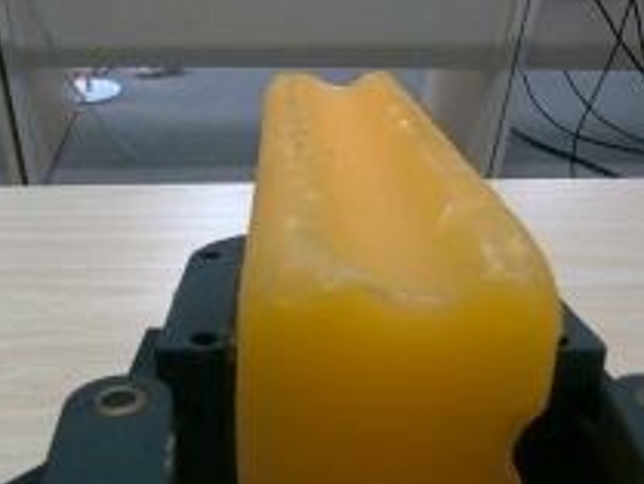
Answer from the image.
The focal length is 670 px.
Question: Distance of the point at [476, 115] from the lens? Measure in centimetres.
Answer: 159.3

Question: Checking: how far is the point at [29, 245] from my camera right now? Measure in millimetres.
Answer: 351

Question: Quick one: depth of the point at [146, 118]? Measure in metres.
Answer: 1.783

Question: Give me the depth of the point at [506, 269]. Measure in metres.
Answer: 0.064

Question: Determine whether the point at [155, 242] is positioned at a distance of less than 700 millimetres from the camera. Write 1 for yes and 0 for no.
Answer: 1

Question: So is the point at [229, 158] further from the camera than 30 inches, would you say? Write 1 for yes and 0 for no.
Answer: 1

